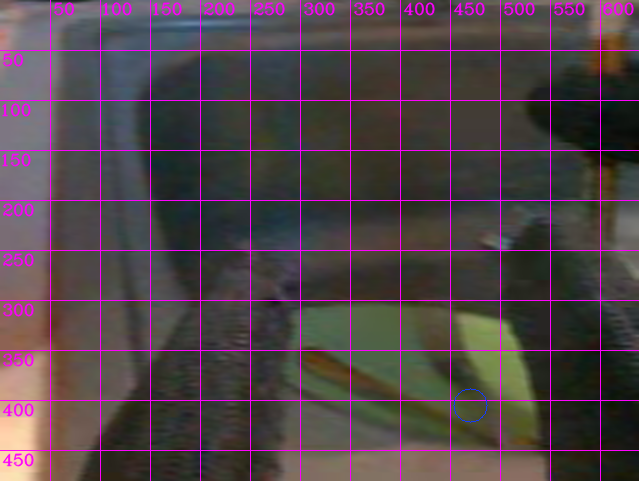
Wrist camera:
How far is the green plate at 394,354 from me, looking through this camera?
44.6 centimeters
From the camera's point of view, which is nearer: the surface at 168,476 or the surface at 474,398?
the surface at 168,476
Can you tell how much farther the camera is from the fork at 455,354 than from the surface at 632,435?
38.7 centimeters
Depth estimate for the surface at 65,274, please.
22.1 centimeters
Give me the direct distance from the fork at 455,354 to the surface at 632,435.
39.5 centimeters
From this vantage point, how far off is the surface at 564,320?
8.0 centimeters
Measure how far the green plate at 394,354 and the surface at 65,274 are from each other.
26.7 centimeters
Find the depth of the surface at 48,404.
17.6 centimeters
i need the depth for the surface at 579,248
8.6 centimeters
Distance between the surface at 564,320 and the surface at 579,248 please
1.2 centimeters
